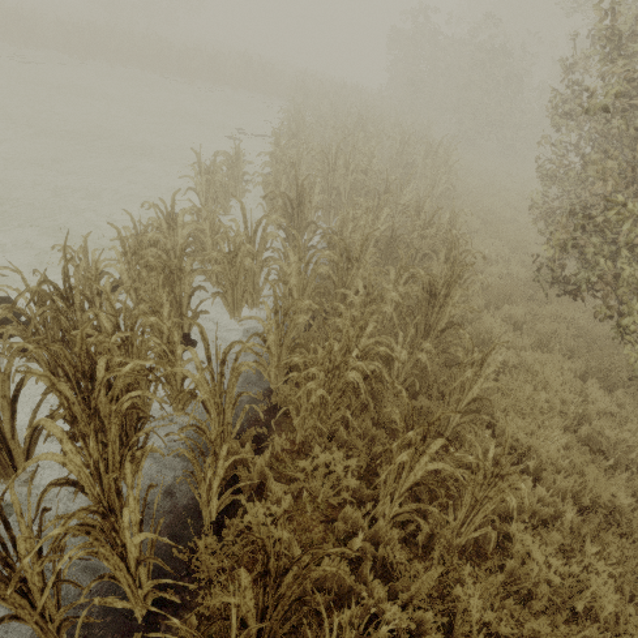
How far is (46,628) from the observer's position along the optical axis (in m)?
3.09

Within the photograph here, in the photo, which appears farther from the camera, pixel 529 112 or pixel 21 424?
pixel 529 112

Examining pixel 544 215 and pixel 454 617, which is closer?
pixel 454 617

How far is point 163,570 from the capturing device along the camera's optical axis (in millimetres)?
3745

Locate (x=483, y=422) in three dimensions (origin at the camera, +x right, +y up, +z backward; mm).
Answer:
(2082, -1278, -5237)

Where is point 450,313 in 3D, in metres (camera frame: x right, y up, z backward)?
(1.74, 0.08, -5.37)

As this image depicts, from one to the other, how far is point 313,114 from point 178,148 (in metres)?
5.66

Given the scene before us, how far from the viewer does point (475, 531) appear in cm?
419

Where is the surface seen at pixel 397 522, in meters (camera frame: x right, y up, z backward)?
(0.78, -1.95, -4.17)

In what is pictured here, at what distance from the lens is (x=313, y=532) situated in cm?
404

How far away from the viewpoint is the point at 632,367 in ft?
20.7

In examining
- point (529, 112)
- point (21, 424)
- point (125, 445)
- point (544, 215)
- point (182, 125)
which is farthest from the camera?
point (529, 112)

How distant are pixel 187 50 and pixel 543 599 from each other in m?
28.6

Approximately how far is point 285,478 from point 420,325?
2571mm

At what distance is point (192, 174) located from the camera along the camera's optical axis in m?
12.6

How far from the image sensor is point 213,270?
6296 millimetres

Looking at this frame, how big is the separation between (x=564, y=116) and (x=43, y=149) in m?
13.6

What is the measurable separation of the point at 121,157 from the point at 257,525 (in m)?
12.4

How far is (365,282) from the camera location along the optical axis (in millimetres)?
7093

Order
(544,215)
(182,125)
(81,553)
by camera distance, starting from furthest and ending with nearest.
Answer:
(182,125), (544,215), (81,553)

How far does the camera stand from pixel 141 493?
431 cm

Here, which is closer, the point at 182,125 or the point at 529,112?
the point at 182,125
